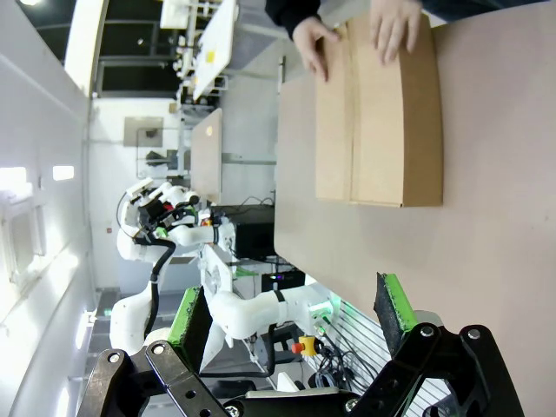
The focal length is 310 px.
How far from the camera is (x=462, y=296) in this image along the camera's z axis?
0.441 m

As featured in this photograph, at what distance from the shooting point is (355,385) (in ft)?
2.950

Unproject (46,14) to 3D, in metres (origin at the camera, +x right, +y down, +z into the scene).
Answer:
(-3.676, -3.165, 3.258)

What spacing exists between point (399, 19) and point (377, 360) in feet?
2.770

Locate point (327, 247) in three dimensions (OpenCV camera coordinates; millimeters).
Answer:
(126, 85, 819)

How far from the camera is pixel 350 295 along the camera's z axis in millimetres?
726

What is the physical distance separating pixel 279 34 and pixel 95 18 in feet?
13.846

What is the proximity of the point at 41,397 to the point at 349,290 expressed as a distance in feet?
10.062

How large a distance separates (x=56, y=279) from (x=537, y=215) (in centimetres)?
409.3

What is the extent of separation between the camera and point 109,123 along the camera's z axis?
466.2cm

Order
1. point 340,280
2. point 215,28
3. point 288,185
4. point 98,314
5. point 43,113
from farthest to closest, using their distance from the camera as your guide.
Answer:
point 98,314 → point 43,113 → point 215,28 → point 288,185 → point 340,280

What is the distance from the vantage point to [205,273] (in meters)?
2.480

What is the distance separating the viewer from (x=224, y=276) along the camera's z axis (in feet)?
6.535

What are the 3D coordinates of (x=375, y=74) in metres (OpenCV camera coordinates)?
(0.161, -0.233, 0.476)

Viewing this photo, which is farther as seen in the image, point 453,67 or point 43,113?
point 43,113

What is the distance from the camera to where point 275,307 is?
0.951 meters

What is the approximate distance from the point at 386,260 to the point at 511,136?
1.146ft

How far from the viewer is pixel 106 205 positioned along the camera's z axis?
16.003 ft

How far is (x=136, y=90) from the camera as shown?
4756mm

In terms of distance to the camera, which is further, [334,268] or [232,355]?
[232,355]

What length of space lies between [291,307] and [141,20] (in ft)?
18.243

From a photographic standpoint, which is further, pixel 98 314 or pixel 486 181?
pixel 98 314

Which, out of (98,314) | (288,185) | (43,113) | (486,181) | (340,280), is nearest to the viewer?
(486,181)
